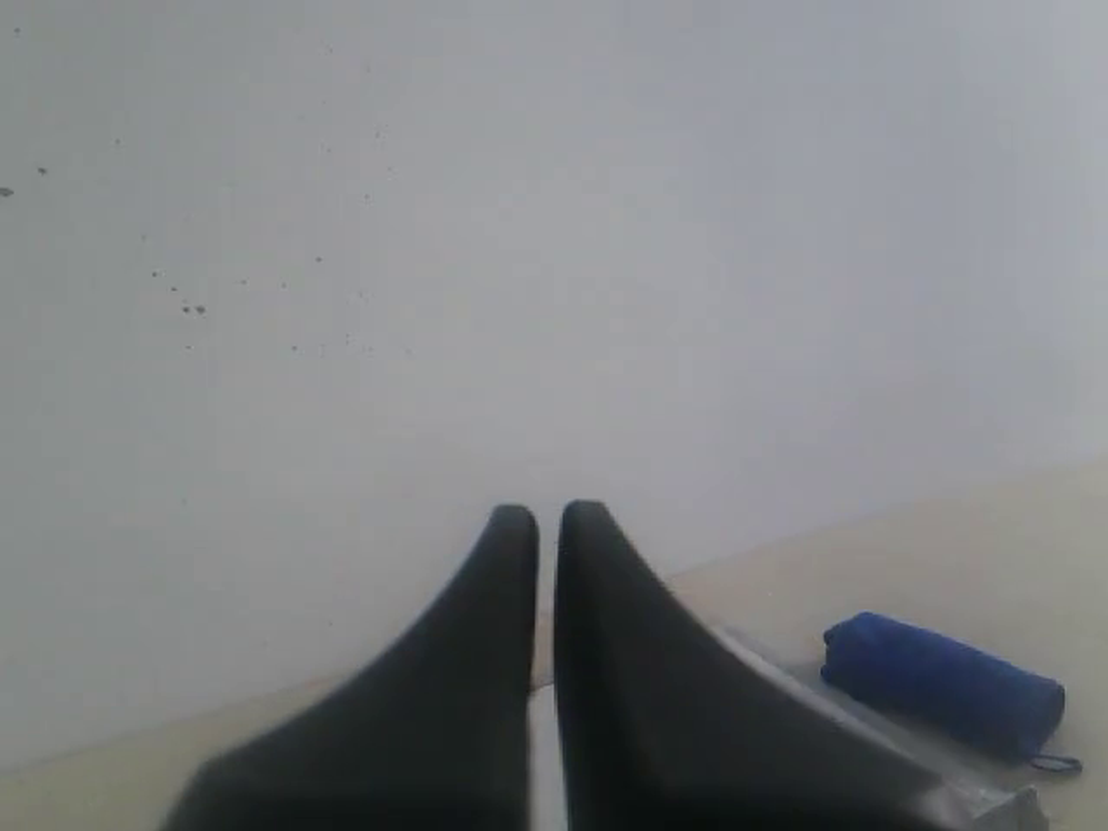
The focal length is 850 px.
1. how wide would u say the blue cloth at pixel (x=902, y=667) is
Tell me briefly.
Just about 0.059 meters.
